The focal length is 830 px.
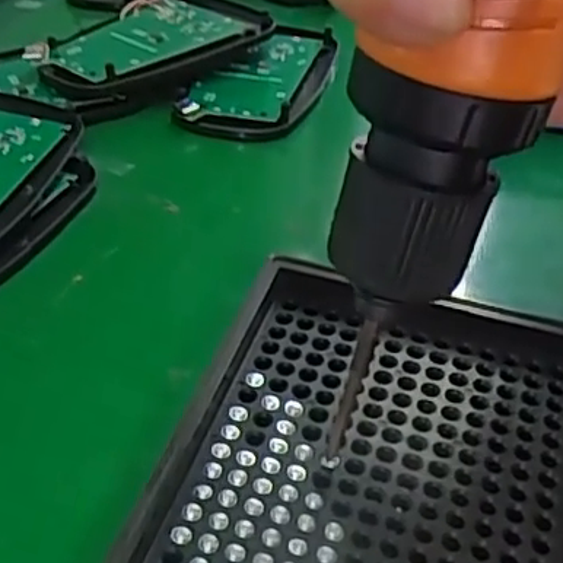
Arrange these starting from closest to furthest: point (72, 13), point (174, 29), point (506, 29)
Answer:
point (506, 29) < point (174, 29) < point (72, 13)

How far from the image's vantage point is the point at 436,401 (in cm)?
20.4

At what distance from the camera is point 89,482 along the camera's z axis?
19.8 centimetres

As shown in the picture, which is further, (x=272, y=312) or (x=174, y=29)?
(x=174, y=29)

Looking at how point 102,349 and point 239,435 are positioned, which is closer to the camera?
point 239,435

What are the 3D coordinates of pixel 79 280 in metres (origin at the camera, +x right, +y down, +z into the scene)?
(-0.062, 0.000, 0.254)

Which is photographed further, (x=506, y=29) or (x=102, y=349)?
(x=102, y=349)

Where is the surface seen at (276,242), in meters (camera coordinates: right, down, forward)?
(-0.002, -0.013, 0.275)

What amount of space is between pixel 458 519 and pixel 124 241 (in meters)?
0.143

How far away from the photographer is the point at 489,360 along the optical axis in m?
0.216

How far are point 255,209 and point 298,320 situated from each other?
7.0 cm

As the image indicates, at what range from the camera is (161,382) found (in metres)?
0.225

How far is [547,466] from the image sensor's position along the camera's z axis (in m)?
0.192

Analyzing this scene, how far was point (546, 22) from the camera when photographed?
0.413 ft

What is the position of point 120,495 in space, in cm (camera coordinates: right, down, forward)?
(-3.8, 5.1, 19.4)

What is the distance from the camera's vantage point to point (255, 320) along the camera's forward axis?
22.3 centimetres

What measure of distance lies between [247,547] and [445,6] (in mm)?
110

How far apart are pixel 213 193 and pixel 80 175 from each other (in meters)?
0.046

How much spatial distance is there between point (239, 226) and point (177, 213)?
0.90 inches

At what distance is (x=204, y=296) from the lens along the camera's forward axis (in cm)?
25.6

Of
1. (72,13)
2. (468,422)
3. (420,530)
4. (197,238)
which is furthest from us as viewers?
(72,13)

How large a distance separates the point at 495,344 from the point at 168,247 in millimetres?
110

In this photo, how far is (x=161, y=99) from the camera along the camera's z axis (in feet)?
1.079
